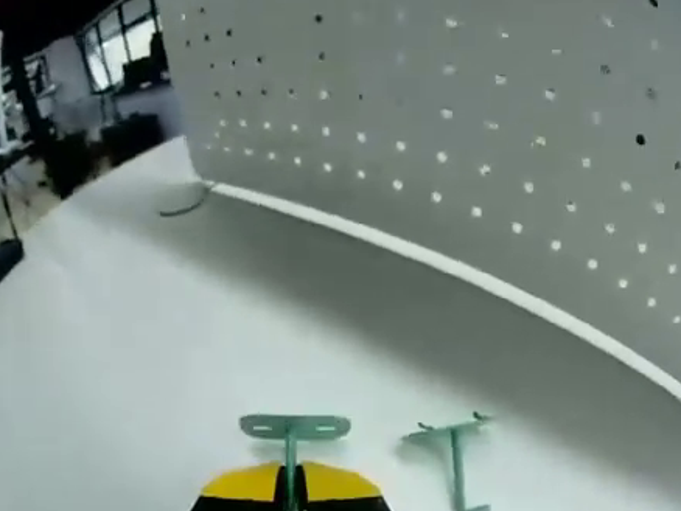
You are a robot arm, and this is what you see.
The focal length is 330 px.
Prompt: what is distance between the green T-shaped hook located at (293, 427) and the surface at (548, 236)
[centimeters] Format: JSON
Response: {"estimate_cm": 16.5}

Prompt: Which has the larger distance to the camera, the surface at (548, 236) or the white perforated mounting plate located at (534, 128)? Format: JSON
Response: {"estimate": "surface at (548, 236)"}

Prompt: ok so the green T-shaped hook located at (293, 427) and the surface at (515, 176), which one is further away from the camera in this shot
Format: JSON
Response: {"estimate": "surface at (515, 176)"}

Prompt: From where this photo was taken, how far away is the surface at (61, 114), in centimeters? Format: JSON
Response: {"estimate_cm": 297.4}

